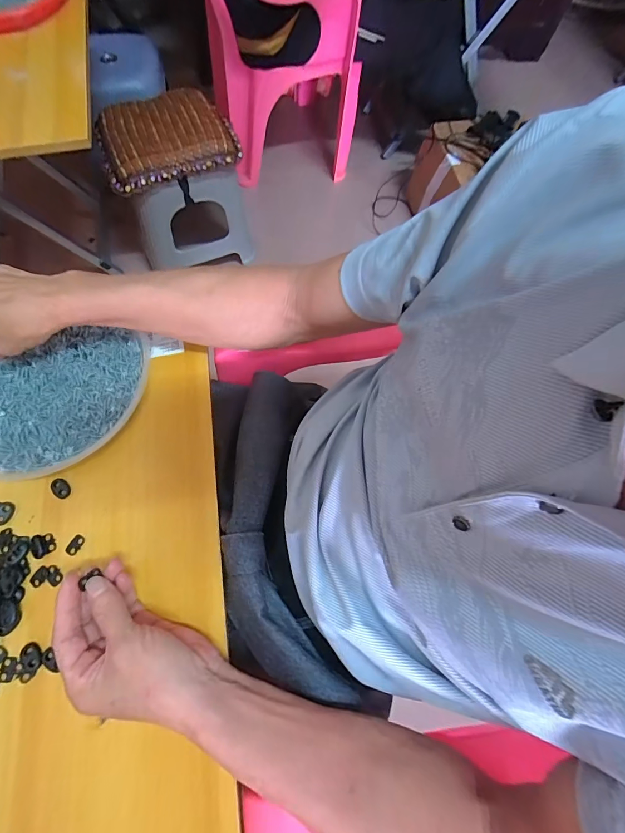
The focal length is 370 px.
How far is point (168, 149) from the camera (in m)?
0.836
